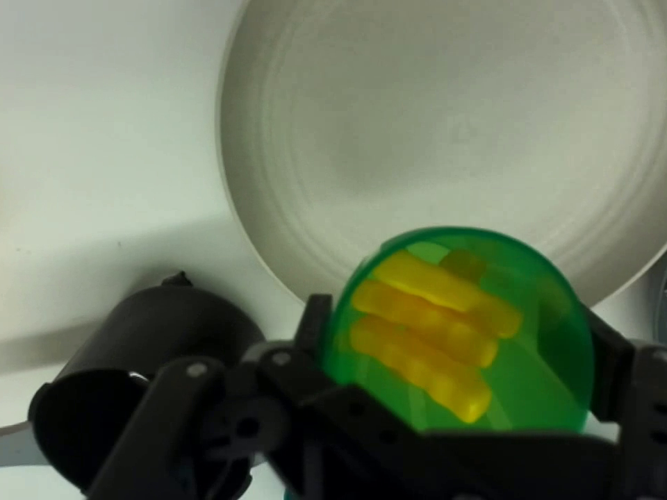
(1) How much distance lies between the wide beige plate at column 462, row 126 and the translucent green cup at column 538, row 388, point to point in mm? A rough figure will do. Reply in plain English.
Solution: The distance separating the wide beige plate at column 462, row 126 and the translucent green cup at column 538, row 388 is roughly 168 mm.
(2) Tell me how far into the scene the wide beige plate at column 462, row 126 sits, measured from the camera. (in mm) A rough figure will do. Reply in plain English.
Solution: The distance between the camera and the wide beige plate at column 462, row 126 comes out to 275 mm.
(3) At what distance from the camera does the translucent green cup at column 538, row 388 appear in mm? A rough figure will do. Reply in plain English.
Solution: As far as I can tell, the translucent green cup at column 538, row 388 is 146 mm from the camera.
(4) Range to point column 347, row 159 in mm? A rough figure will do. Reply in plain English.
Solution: From the viewpoint of this photo, point column 347, row 159 is 281 mm away.
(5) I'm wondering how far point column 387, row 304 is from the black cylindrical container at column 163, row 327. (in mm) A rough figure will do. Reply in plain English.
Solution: The black cylindrical container at column 163, row 327 and point column 387, row 304 sit about 147 mm from each other.
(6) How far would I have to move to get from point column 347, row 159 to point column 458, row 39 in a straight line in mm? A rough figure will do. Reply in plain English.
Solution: Going straight from point column 347, row 159 to point column 458, row 39 covers 82 mm.
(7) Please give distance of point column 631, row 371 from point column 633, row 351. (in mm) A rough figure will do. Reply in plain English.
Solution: The direct distance between point column 631, row 371 and point column 633, row 351 works out to 10 mm.
